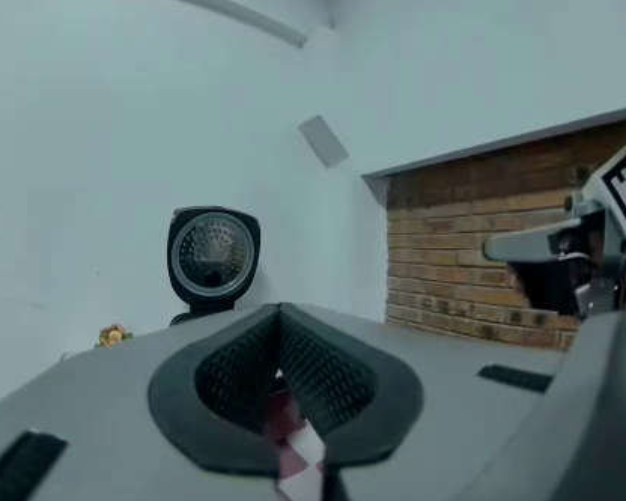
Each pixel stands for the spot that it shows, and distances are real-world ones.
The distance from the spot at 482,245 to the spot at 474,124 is 39.3cm.
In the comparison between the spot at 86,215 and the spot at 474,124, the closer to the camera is the spot at 86,215.
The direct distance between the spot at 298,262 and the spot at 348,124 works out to 61.7cm.
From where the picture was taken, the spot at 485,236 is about 69.8cm away.
